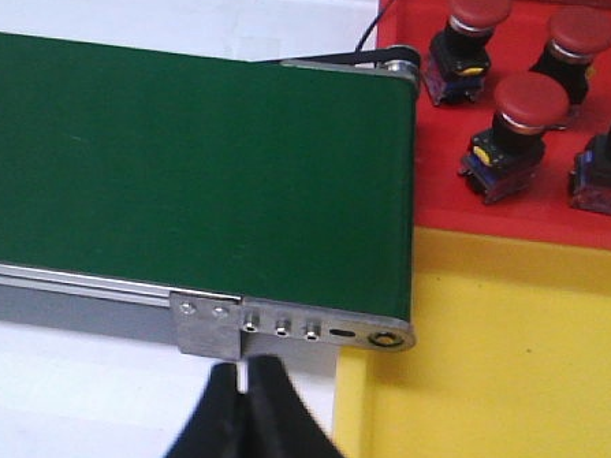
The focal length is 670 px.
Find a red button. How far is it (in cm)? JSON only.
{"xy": [480, 4], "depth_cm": 39.8}
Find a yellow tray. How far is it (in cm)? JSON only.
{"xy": [522, 435], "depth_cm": 33.9}
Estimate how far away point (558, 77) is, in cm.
40.4
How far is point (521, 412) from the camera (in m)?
0.345
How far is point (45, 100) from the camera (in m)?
0.369
